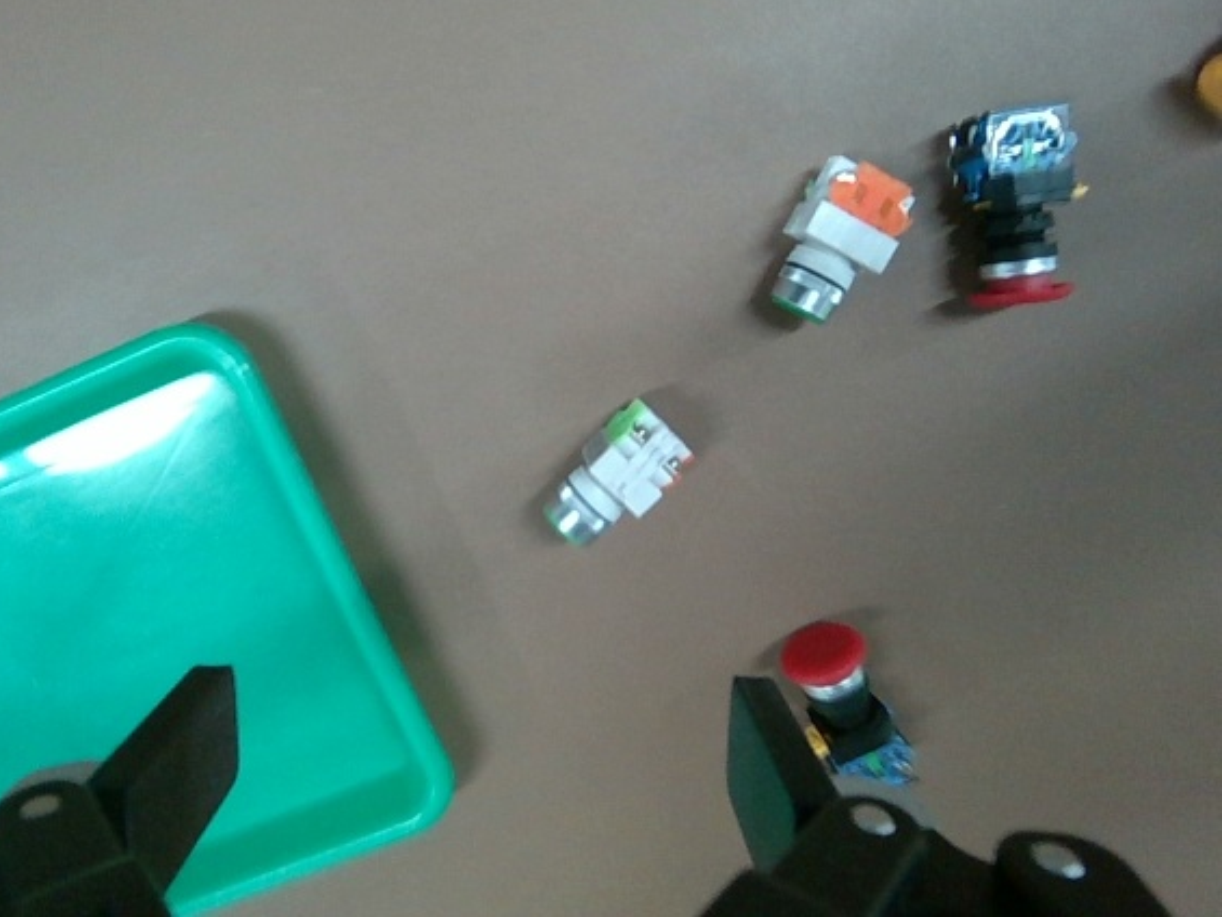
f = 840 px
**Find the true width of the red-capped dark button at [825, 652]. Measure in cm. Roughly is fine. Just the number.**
4

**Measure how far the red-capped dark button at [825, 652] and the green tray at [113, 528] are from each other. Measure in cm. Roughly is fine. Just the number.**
32

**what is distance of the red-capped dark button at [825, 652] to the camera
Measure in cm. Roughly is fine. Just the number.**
37

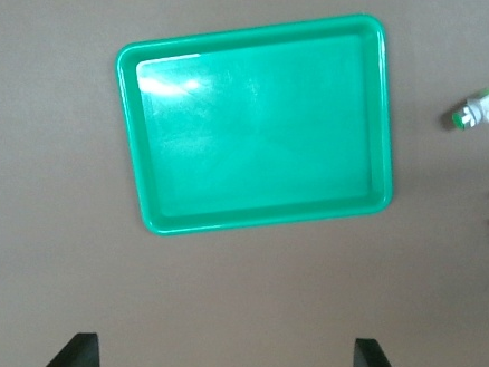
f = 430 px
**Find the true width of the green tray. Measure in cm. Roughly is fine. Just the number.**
33

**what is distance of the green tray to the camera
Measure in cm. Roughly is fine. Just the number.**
58

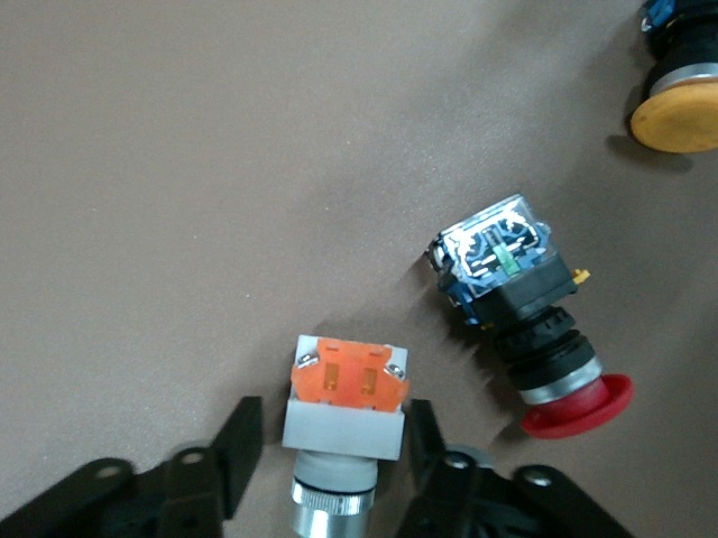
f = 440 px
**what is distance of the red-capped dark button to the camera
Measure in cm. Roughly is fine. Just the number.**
14

